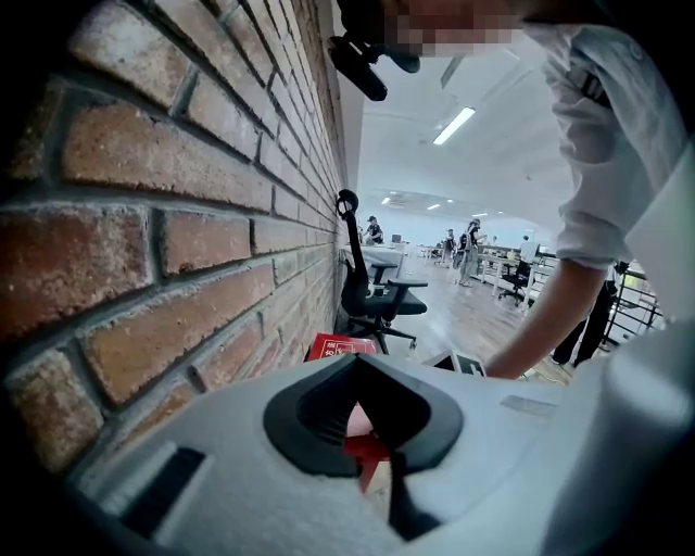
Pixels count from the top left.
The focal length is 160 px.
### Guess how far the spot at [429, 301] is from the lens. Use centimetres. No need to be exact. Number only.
258

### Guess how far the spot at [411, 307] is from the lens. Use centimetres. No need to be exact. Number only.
112

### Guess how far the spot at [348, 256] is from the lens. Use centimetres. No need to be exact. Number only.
140

